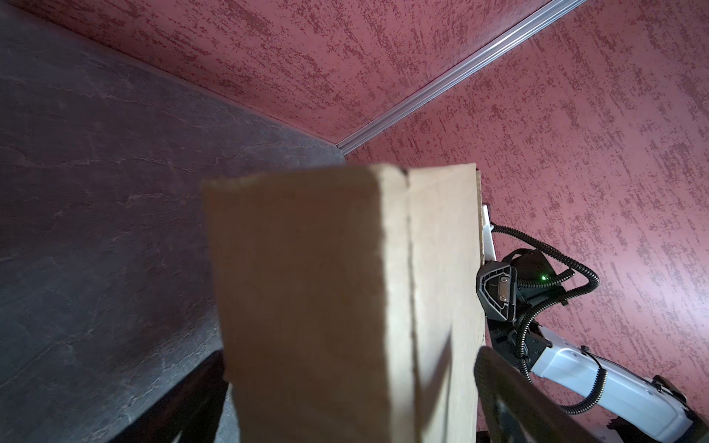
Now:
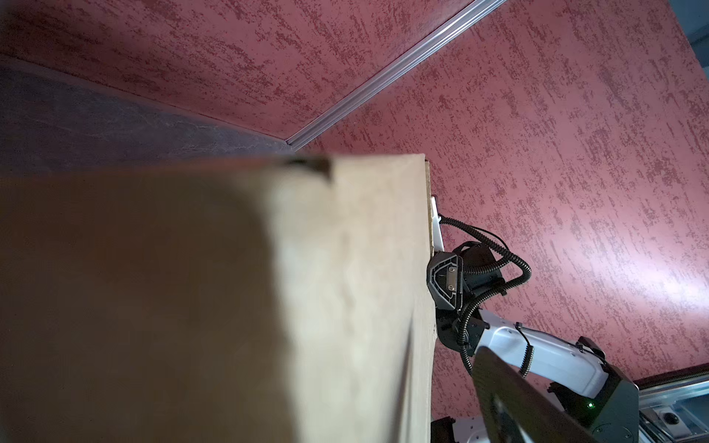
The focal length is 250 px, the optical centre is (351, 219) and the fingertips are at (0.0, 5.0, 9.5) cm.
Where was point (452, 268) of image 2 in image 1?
[504, 279]
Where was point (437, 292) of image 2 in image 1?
[487, 301]
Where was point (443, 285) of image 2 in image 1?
[494, 294]
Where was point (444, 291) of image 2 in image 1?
[494, 301]
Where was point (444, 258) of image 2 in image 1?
[495, 267]
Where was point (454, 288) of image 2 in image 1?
[507, 299]
